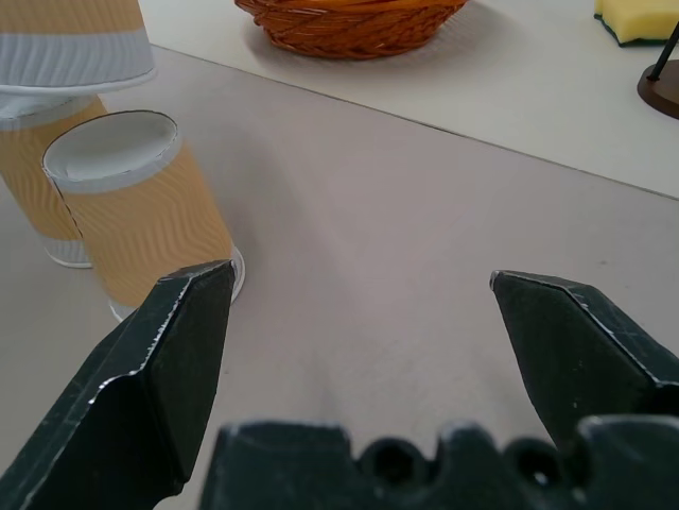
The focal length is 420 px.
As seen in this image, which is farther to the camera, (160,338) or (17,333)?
(17,333)

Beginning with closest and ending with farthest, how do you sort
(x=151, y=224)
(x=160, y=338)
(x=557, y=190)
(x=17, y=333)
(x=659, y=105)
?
(x=160, y=338), (x=151, y=224), (x=17, y=333), (x=557, y=190), (x=659, y=105)

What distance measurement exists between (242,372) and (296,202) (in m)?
0.119

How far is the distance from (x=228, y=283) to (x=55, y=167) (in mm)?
104

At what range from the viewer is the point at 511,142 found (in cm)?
30.5

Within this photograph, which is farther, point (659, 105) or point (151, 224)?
point (659, 105)

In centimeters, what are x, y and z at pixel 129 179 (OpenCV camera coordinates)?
(-7.6, -2.7, 15.5)

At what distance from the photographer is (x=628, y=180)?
10.54 inches

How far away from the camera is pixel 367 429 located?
16.5 cm

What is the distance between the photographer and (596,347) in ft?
0.222

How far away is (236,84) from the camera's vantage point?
39.2cm

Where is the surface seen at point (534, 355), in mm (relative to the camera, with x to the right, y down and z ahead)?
(42, 21, 86)

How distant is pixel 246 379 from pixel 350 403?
0.152ft

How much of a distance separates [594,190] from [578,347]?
232 mm

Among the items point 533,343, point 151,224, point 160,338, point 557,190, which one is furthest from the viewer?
point 557,190

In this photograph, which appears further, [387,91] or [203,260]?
[387,91]

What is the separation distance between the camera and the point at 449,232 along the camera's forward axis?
0.242 meters

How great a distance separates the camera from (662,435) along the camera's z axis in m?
0.051

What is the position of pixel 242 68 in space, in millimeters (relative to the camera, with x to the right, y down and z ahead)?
(-90, -183, 417)

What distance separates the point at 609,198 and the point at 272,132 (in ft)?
0.781

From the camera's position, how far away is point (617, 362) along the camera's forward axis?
0.208 feet

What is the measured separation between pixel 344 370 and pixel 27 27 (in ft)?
0.561

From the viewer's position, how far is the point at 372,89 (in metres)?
0.373
